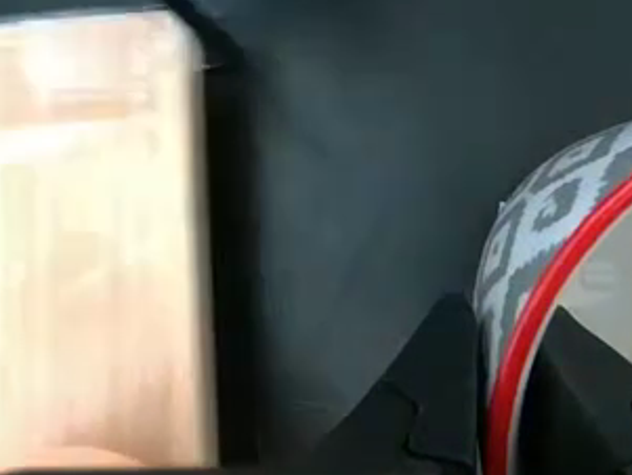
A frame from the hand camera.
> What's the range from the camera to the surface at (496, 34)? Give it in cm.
24.8cm
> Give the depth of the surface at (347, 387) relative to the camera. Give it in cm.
25.7cm
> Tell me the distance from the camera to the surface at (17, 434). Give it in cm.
23.5cm
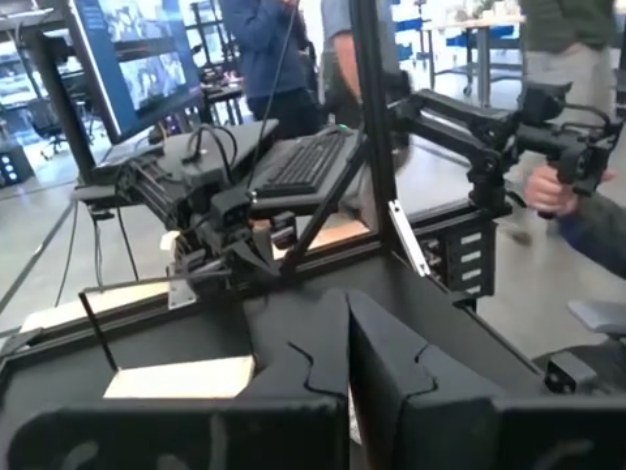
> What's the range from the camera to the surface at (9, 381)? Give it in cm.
67.9cm
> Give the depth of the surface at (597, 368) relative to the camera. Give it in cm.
75.6cm
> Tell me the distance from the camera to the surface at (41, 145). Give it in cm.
546.8cm
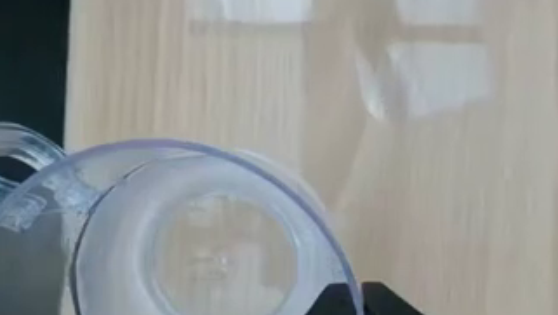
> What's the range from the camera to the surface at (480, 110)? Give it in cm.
21.3cm
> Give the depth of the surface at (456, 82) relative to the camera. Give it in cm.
21.6cm
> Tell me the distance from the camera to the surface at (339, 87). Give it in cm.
22.0cm
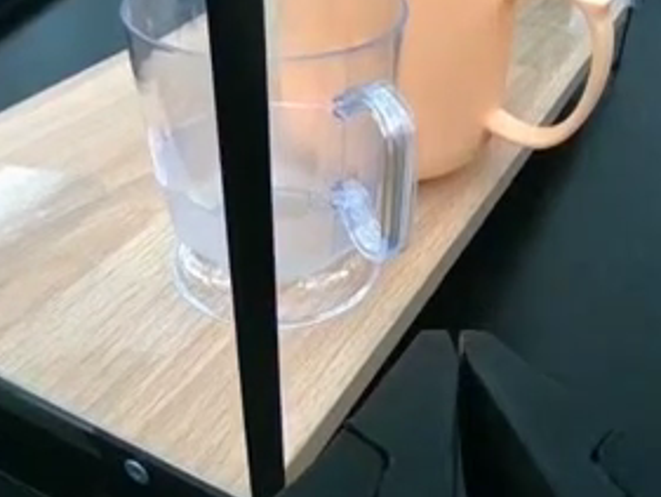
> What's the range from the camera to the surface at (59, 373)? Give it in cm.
20.4cm
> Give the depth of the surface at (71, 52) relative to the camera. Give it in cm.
47.7cm
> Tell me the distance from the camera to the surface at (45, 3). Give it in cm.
53.9cm
